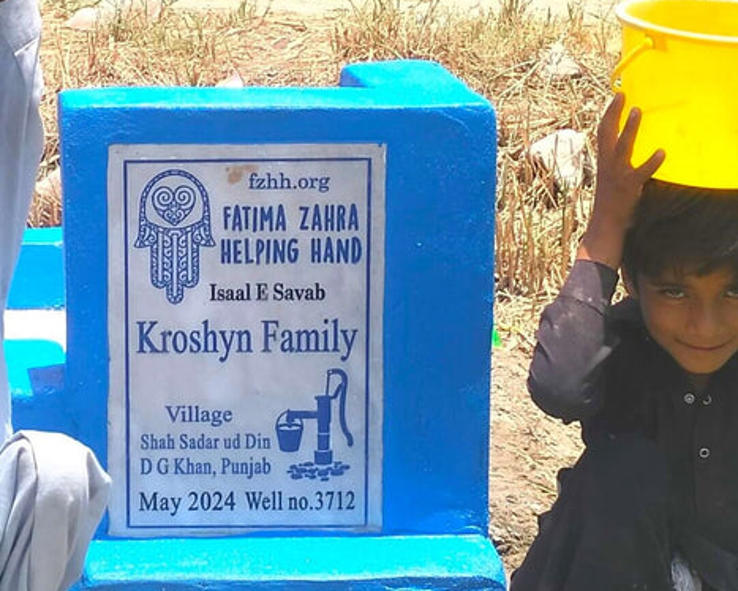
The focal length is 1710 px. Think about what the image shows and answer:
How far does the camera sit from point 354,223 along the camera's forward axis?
3015mm

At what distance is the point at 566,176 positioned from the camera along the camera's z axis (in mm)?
5385

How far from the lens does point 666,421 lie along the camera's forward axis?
108 inches

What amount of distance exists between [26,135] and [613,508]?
1.09m

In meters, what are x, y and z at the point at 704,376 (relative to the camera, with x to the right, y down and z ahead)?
(0.52, 0.12, 2.73)

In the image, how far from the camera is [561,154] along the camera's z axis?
547 cm

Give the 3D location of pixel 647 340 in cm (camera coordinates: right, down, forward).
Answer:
(43, 7, 275)

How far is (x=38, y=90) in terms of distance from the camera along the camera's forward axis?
107 inches

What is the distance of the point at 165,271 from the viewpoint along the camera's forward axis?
2.99 m

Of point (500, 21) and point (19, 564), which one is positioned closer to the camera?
point (19, 564)

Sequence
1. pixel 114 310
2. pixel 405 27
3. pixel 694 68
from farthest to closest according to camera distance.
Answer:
pixel 405 27, pixel 114 310, pixel 694 68

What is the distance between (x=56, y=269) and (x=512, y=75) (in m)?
2.64

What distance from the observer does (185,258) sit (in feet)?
9.81

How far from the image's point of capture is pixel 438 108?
2959mm

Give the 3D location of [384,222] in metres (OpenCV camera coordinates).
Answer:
(0.03, -0.13, 3.02)

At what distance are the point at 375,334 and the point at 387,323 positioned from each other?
0.10ft

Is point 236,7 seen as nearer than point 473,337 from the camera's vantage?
No

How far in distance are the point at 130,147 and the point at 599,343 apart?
2.87ft

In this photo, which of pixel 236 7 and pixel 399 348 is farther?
pixel 236 7

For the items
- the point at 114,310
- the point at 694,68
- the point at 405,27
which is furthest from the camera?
the point at 405,27

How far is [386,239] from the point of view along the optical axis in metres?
3.02

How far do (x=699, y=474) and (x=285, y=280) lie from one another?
78 cm

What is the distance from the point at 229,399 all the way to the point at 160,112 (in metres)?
0.54
